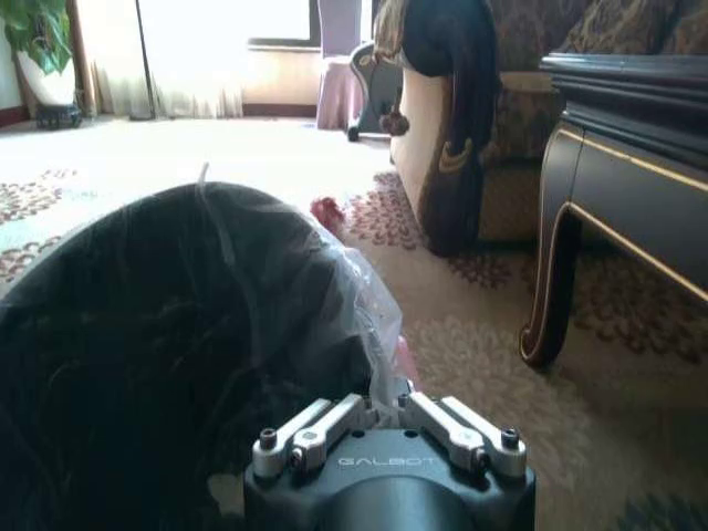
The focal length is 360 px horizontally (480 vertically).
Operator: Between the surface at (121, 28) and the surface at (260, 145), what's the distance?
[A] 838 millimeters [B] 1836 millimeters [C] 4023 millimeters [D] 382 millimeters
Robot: B
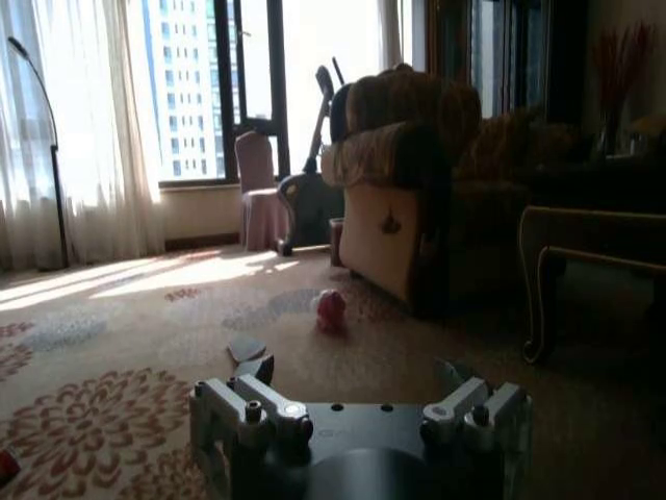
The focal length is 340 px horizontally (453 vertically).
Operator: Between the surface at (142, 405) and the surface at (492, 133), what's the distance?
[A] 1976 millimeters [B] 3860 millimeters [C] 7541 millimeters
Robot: A
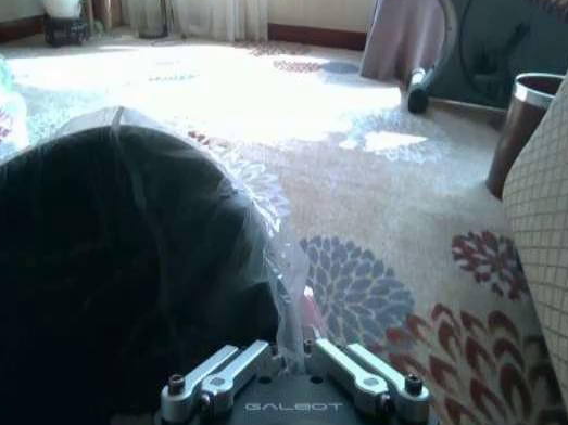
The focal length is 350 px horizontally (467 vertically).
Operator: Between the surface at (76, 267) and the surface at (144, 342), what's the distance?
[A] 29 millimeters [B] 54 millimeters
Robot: B
